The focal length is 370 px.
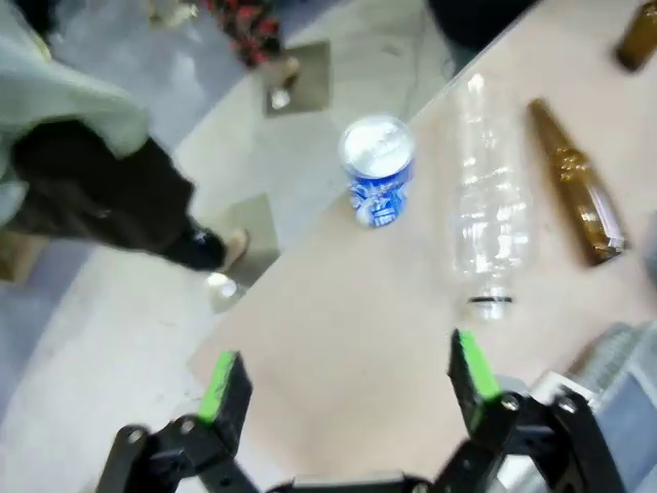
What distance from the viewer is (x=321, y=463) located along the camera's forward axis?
0.343 meters

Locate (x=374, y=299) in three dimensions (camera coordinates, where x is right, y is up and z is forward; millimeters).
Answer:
(44, -47, 370)

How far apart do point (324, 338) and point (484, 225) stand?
7.85 inches

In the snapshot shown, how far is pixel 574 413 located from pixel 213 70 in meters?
1.857

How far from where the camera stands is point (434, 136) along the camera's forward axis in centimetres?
39.5

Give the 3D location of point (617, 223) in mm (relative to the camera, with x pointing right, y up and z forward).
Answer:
(288, 29, 294)

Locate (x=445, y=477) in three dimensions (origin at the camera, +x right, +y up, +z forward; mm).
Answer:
(25, -50, 69)

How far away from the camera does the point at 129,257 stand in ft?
4.852

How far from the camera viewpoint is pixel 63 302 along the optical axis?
151.6 centimetres

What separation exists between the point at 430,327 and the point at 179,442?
30.1cm

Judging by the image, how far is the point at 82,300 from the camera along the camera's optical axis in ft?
4.893

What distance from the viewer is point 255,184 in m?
1.412

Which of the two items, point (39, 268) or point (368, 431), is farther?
point (39, 268)

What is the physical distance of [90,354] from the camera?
1.427 meters

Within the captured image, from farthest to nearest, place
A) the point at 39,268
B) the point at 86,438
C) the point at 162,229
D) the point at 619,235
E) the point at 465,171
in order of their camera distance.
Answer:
the point at 39,268
the point at 86,438
the point at 162,229
the point at 465,171
the point at 619,235

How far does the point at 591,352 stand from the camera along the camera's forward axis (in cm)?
30.5

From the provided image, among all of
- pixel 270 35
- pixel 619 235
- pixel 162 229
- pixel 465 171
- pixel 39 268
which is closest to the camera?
pixel 619 235

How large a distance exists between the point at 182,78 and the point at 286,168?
79.9 centimetres

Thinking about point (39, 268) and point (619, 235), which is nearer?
point (619, 235)

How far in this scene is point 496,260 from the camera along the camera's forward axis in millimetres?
337

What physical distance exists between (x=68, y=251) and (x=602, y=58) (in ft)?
6.928

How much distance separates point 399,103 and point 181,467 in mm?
1488

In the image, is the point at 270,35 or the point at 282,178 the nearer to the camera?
the point at 270,35
